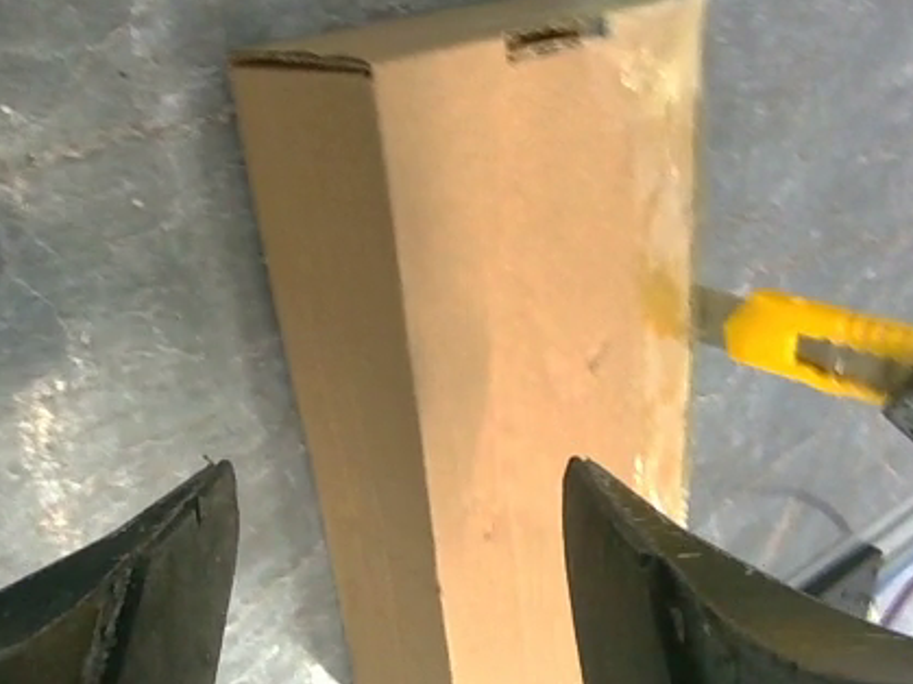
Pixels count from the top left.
State which side of the image the yellow utility knife seen at 840,351 should be moved toward to align with the gripper. Return JSON. Answer: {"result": "left"}
Which way, up or down in the image, would the cardboard seen at 471,173 have to slide to end up at the yellow utility knife seen at 840,351? Return JSON. Answer: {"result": "down"}
To bring the cardboard seen at 471,173 to the yellow utility knife seen at 840,351, is the motion to the right or to the left in the image? Return JSON. Answer: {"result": "right"}
Does pushing the gripper 0.8 in ahead make its fingertips undershoot the yellow utility knife seen at 840,351? Return JSON. Answer: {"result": true}
